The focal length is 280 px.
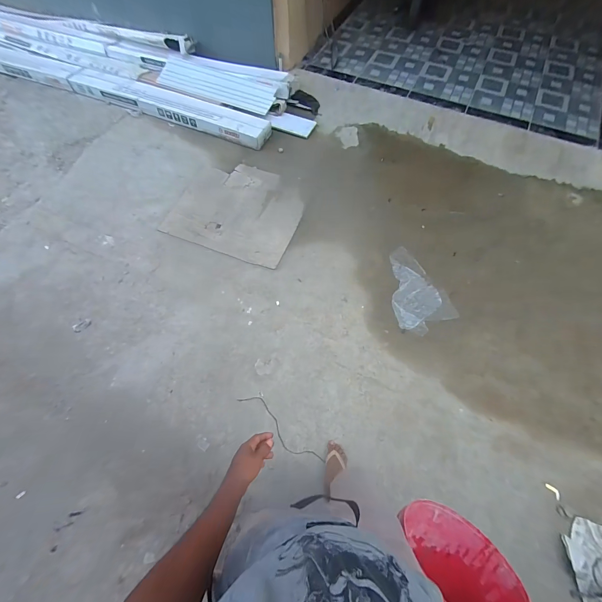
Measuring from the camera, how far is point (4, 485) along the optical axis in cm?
110.7

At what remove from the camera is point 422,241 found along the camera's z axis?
1917 millimetres

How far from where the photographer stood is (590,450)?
1.413 meters

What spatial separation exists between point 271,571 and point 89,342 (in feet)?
5.195

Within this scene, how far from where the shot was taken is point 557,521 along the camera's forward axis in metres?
1.243

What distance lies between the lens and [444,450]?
53.68 inches

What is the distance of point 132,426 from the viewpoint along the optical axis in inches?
53.78

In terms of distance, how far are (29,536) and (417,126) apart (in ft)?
10.757

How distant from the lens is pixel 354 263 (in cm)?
178.6

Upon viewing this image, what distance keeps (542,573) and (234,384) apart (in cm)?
154.1

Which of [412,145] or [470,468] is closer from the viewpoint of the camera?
[470,468]

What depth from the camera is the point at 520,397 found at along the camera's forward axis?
1.427 m

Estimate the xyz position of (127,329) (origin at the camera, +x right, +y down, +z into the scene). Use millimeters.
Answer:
(-988, 163, 1604)

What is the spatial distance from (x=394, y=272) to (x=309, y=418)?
101.1 centimetres

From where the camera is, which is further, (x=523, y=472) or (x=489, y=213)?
(x=489, y=213)

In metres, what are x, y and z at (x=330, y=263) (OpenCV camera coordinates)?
(0.188, -0.237, 1.804)

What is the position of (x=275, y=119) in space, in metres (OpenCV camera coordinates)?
(-0.218, -1.529, 2.378)

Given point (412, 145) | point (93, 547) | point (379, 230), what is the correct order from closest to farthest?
point (93, 547) → point (379, 230) → point (412, 145)

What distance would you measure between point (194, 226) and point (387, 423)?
173.6 centimetres

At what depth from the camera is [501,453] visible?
1.357 m

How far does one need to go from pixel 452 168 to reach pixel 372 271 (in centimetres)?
107.9

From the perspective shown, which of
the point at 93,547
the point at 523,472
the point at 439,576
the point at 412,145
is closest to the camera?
the point at 439,576

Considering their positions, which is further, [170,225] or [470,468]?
[170,225]
